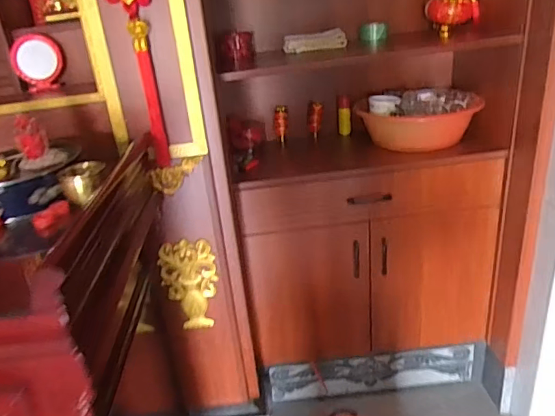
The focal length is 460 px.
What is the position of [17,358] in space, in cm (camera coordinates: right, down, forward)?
(-31.5, 18.2, 54.2)

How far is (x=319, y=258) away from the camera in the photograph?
147.5cm

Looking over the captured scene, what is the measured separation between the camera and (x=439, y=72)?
1623mm

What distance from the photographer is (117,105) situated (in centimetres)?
107.3

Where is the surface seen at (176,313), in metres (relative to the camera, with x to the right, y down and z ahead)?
(-0.288, 0.302, 1.311)

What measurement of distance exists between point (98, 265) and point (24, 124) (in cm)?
37.4

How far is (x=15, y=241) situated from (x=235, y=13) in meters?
1.024

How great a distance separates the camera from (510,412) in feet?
5.153

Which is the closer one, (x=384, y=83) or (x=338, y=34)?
(x=338, y=34)

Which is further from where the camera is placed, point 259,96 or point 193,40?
point 259,96

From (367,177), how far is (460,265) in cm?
43.5

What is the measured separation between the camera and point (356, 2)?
5.126 feet

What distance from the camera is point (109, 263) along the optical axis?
29.03 inches

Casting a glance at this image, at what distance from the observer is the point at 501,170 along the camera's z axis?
1395 millimetres

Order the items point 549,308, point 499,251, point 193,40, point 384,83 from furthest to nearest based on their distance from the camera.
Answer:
point 384,83, point 499,251, point 549,308, point 193,40

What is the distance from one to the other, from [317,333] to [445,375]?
0.503m

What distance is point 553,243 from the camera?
1281mm

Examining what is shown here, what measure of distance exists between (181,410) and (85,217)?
982 mm

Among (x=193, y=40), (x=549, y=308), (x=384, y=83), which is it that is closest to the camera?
(x=193, y=40)

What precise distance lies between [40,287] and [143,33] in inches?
26.08

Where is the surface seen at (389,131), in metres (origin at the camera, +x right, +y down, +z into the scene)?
(0.343, -0.236, 1.455)

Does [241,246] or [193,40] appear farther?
[241,246]

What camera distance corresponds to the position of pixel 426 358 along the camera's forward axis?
168.1 centimetres
